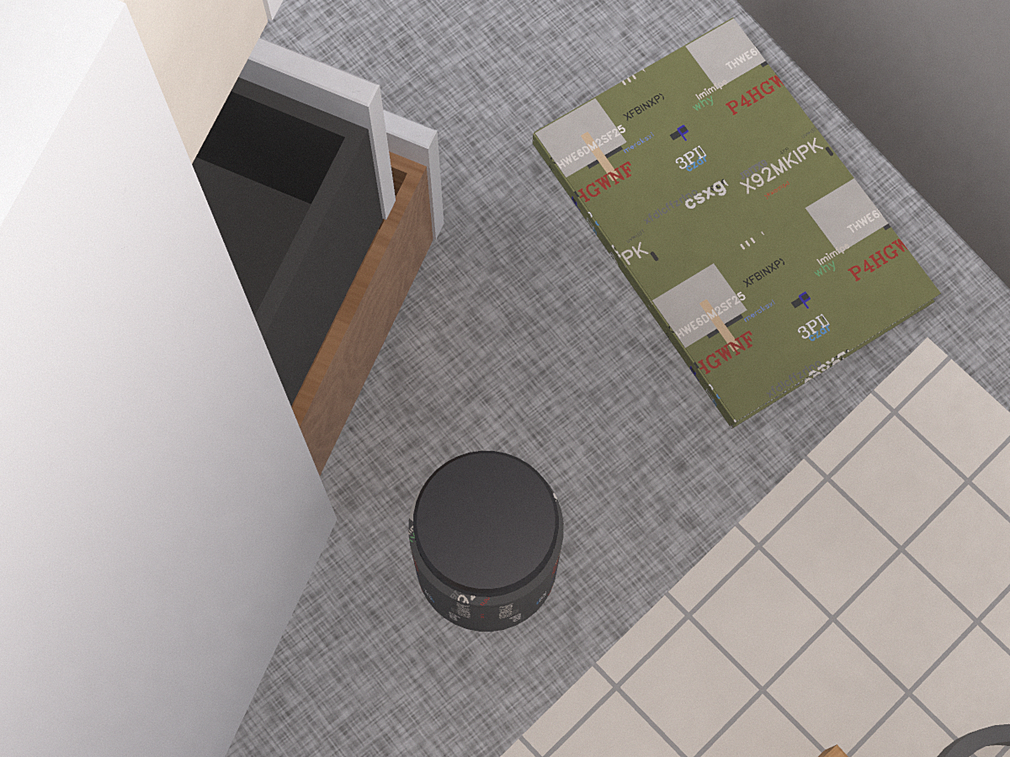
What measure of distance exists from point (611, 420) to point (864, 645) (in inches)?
7.81

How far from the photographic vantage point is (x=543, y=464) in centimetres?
100.8

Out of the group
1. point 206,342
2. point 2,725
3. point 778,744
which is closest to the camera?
point 2,725

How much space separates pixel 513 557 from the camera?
2.861ft

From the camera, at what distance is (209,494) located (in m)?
0.693

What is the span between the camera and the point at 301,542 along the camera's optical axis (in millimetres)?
922

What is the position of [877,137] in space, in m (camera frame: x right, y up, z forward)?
(0.349, 0.226, 1.574)

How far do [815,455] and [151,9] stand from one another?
617mm

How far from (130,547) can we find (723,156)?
0.553 meters

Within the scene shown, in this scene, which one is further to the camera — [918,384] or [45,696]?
[918,384]

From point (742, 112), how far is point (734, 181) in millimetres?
48

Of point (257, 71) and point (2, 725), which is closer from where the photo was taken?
point (2, 725)

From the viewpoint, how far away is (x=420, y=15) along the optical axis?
3.596ft

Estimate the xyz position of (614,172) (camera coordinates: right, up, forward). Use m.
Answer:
(0.068, 0.129, 1.047)

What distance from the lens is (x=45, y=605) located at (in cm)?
54.8

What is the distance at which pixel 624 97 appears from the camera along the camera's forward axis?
3.485 ft

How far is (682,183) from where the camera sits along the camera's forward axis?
1045 millimetres
